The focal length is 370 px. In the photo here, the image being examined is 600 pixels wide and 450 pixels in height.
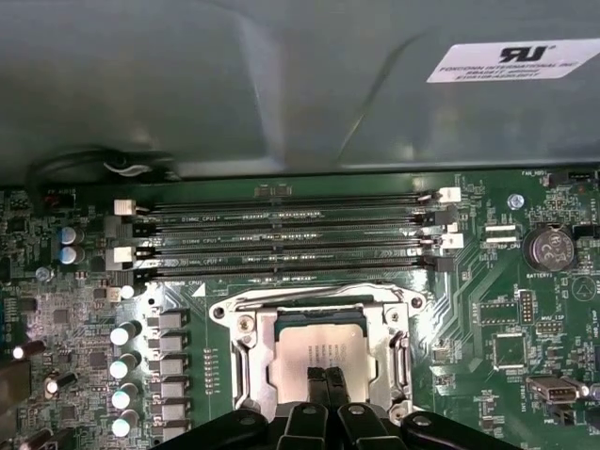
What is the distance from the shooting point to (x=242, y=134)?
126 mm

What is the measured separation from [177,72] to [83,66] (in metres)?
0.019

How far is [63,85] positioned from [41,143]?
2.12 inches

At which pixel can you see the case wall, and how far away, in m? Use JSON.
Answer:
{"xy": [281, 85], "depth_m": 0.085}

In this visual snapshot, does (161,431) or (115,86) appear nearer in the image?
(115,86)

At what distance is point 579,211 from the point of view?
0.184 meters

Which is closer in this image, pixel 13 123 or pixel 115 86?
pixel 115 86

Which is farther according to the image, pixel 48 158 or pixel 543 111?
pixel 48 158

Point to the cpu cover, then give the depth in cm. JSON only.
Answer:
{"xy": [246, 350], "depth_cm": 17.0}

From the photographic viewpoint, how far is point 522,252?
18.2cm

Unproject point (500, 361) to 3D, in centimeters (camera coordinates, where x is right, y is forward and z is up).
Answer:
(9.7, 17.9, -6.6)

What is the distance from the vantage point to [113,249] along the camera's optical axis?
169mm

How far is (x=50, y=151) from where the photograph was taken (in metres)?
0.135

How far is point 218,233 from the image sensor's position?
17.6 cm

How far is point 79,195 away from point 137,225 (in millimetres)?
39

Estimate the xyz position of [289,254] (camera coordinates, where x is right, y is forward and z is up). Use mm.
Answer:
(-5, 176, -14)

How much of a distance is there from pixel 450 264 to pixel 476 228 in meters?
0.034

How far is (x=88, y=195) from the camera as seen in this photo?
17.7cm

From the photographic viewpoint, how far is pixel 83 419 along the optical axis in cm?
17.2
